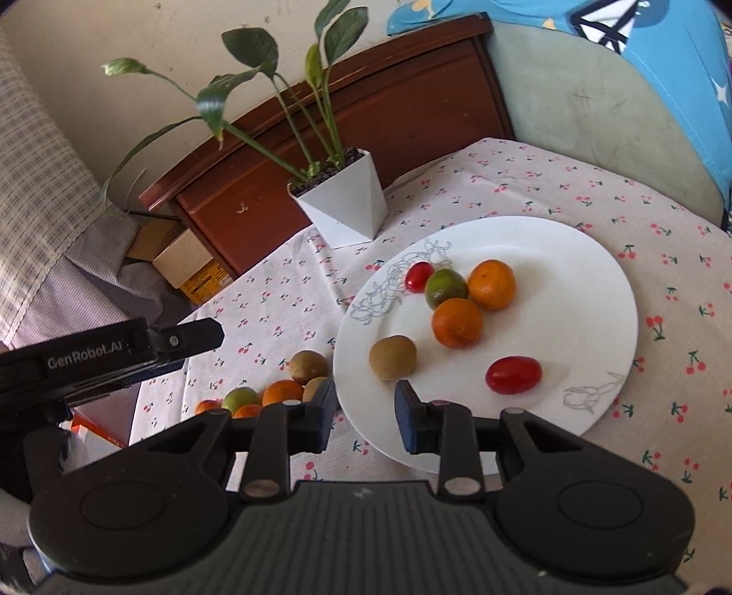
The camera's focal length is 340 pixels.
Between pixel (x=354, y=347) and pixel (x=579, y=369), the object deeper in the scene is pixel (x=354, y=347).
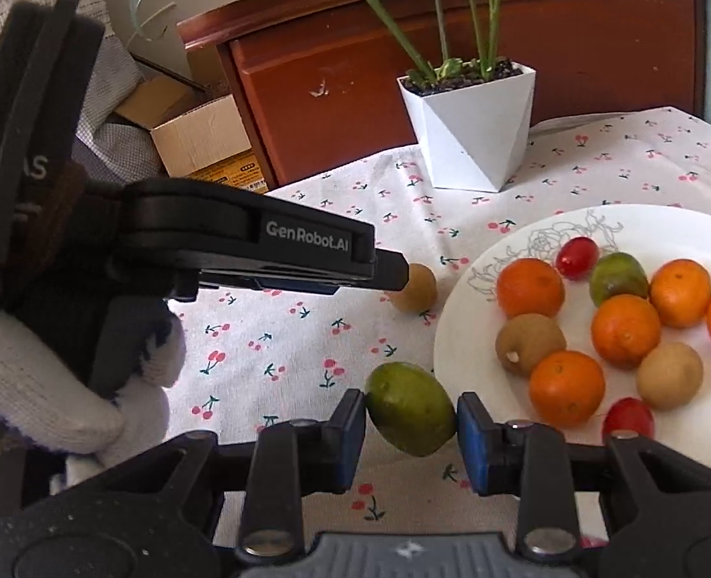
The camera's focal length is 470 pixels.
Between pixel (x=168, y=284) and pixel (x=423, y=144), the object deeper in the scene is pixel (x=423, y=144).
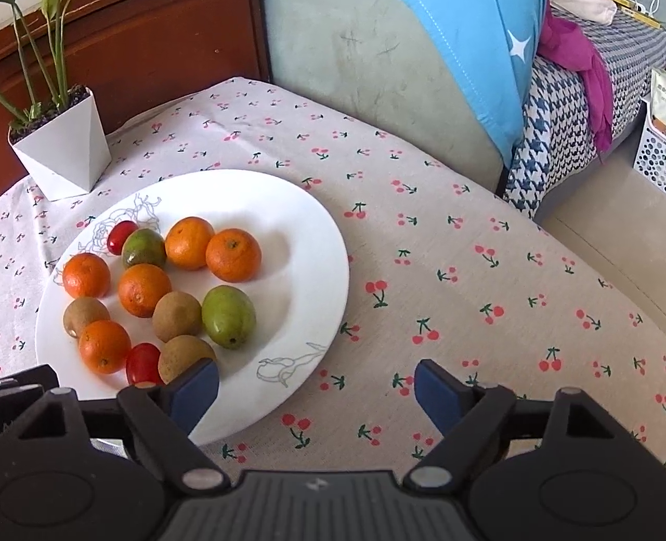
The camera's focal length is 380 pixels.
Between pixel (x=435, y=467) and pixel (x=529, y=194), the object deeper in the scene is pixel (x=529, y=194).
